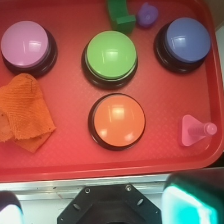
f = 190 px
To pick up the orange button @ (x=118, y=120), how wide is it across?
[1] 0.020m [2] 0.031m [3] 0.050m [4] 0.080m
4

I'm wondering how far the orange button @ (x=118, y=120) is from the cloth @ (x=17, y=114).
[1] 0.285m [2] 0.133m [3] 0.614m
2

What depth does the camera see the cloth @ (x=17, y=114) at?
[1] 0.231m [2] 0.415m
1

